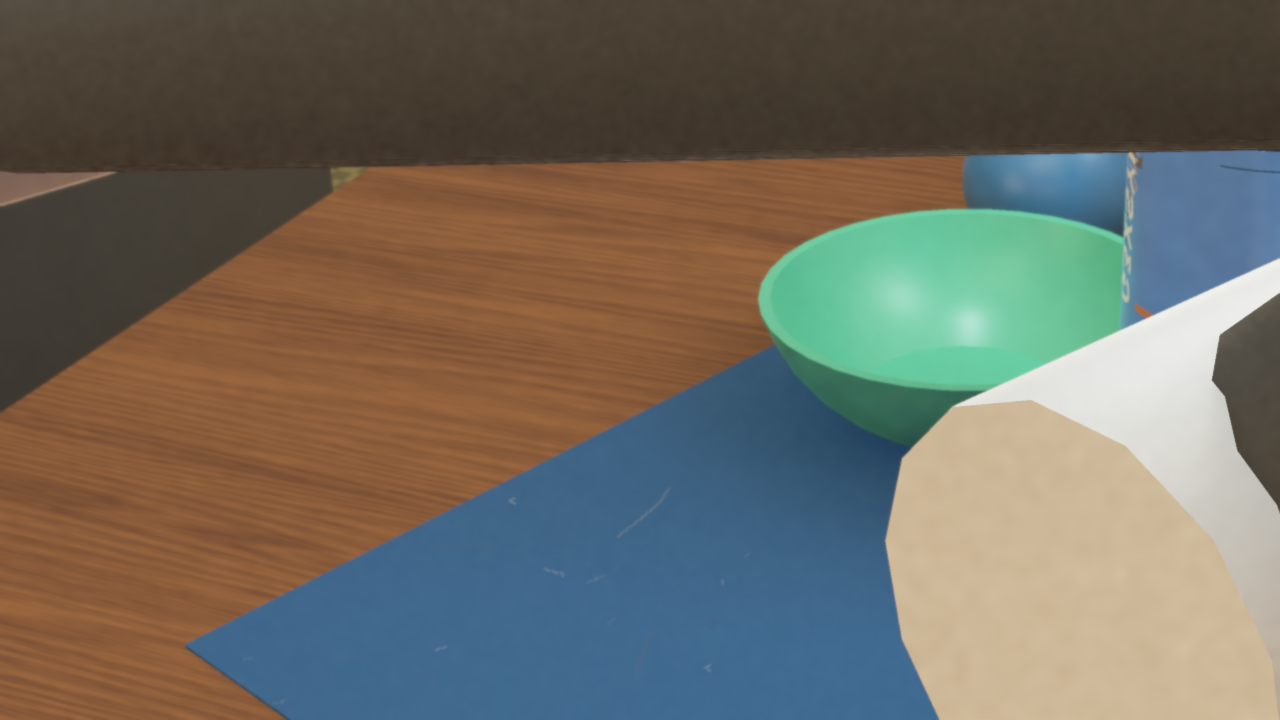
Tell me the distance between the camera and the spot at (495, 103). Give it in centimetres. -> 25.7 cm
At what distance from the camera does the spot at (889, 706) appear in centimetres? -> 44.7 cm
Is the spot at (1244, 479) nearer the camera than the bowl at (937, 309) is? -> Yes
depth of the spot at (84, 123)
Give it in centimetres. -> 31.8 cm
farther from camera: the spot at (648, 42) or the spot at (326, 532)? -> The spot at (326, 532)
Could you estimate how far the spot at (1116, 182) is from the camera in centimetres? -> 59.7 cm
The spot at (648, 42) is how far from the bowl at (937, 309) in centimetres? -> 36.4 cm
